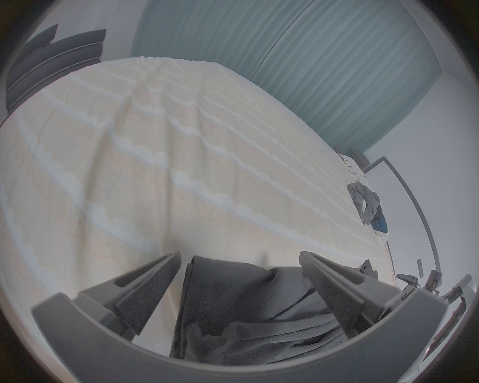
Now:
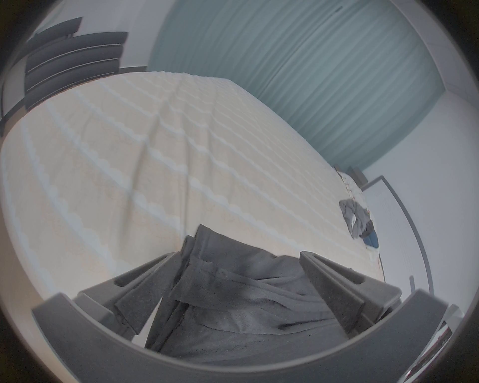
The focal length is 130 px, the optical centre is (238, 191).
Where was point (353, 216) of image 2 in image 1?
[363, 201]
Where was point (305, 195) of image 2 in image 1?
[318, 181]
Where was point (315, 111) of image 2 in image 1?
[312, 92]
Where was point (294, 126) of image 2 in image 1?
[291, 108]
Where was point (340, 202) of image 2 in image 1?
[349, 186]
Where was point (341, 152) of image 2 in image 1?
[341, 134]
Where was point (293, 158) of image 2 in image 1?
[298, 140]
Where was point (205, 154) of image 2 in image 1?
[194, 137]
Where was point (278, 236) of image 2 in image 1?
[300, 238]
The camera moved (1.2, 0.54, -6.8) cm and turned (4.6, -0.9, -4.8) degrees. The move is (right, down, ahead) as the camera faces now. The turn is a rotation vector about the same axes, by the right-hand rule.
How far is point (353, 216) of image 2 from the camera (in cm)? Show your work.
In image 1: (363, 201)
Lens distortion: too large to triangulate
Depth by eye ≈ 53.5 cm
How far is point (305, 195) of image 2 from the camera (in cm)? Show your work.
In image 1: (318, 181)
Lens distortion: too large to triangulate
Depth by eye ≈ 40.0 cm
